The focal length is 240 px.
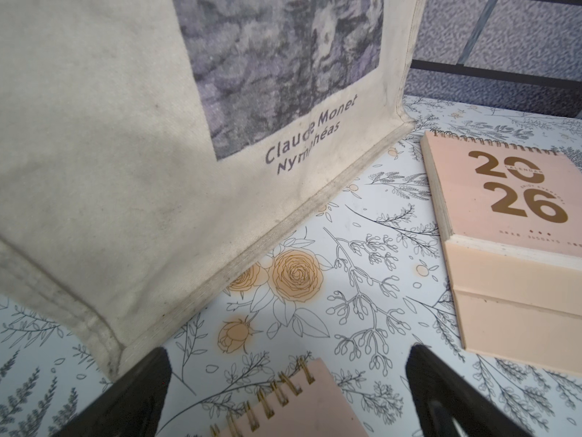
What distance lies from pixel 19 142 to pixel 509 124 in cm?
45.3

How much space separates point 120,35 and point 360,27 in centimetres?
14.4

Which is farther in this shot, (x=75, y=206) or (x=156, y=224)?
(x=156, y=224)

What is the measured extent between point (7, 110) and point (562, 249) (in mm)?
325

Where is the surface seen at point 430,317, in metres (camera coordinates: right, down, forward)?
(0.096, 0.063, 0.171)

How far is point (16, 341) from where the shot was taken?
0.464 feet

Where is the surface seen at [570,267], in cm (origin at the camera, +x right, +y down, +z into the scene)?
(21.8, 3.6, 19.6)

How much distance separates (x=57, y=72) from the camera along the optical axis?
0.068 m

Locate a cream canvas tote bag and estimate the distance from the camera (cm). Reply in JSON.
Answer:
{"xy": [84, 152], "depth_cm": 8.2}

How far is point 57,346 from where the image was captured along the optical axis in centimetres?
14.1

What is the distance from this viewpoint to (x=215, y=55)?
0.314 feet

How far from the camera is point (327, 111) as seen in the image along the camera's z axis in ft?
0.574

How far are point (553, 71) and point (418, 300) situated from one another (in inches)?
15.94

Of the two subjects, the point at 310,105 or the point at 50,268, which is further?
the point at 310,105

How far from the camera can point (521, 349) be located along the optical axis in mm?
160

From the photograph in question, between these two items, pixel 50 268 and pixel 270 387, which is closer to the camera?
pixel 50 268

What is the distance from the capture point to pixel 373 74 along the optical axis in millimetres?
201

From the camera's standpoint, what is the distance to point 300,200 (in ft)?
0.704
